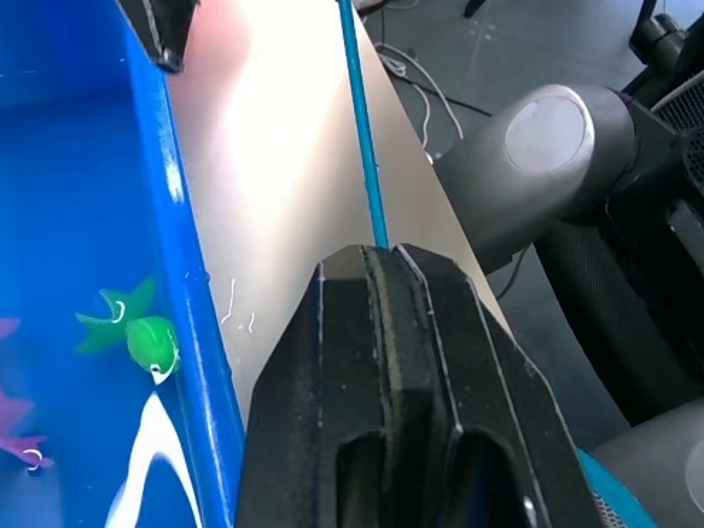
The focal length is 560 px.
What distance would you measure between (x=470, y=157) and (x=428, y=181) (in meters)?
0.161

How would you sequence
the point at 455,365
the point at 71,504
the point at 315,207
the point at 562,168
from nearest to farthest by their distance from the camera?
the point at 455,365 → the point at 71,504 → the point at 315,207 → the point at 562,168

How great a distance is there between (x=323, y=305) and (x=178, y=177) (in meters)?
0.092

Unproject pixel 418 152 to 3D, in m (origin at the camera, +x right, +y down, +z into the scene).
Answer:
(0.036, -0.060, 0.307)

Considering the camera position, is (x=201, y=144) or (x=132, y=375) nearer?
(x=132, y=375)

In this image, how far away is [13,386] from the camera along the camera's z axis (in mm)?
187

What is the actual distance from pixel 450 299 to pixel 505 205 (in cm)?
37.6

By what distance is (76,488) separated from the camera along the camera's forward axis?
0.175 meters

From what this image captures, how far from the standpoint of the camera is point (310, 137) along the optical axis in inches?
12.04

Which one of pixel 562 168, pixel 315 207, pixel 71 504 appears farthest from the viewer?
pixel 562 168

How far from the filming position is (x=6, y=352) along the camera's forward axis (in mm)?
192

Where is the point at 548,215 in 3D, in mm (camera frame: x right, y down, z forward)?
(148, -36, 422)

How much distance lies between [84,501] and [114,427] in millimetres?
24

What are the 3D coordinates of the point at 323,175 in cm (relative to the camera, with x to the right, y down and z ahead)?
(-1.5, -4.5, 29.2)

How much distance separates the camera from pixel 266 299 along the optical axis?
0.238 metres

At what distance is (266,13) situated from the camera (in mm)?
362

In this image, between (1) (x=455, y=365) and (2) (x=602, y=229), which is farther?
(2) (x=602, y=229)

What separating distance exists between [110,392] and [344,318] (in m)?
0.154

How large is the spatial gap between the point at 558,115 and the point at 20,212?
1.090 ft

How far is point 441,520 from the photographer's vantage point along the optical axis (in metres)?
0.061

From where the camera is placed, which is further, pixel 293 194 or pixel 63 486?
pixel 293 194

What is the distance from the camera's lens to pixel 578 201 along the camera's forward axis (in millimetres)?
406

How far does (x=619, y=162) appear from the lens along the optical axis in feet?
1.275
